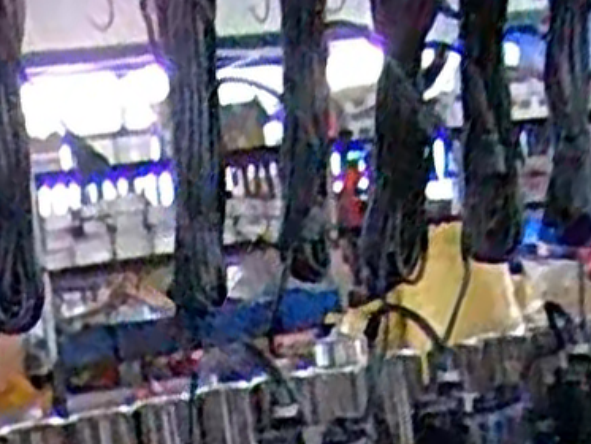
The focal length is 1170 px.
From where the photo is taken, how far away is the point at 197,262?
1.133 m

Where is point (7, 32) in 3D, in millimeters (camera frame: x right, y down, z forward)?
(-258, -170, 1041)

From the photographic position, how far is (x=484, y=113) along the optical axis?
4.073ft

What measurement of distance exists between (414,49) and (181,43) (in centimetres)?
27.5

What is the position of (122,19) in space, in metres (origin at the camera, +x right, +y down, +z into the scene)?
(-0.211, -0.246, 1.423)

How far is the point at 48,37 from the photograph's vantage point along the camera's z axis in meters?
1.555

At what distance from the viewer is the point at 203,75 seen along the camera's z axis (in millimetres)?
1092

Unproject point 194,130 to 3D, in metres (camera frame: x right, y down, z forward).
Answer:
(-0.096, -0.086, 1.106)

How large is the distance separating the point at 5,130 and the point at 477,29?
0.457 m

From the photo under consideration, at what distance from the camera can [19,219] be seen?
108.1cm

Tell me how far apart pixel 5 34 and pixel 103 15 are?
39.7 cm

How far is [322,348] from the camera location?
153.7cm

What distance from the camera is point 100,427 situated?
60.23 inches

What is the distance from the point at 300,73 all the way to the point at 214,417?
2.034ft

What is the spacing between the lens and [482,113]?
124.0 cm

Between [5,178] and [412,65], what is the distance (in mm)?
496

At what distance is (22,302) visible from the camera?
3.625ft
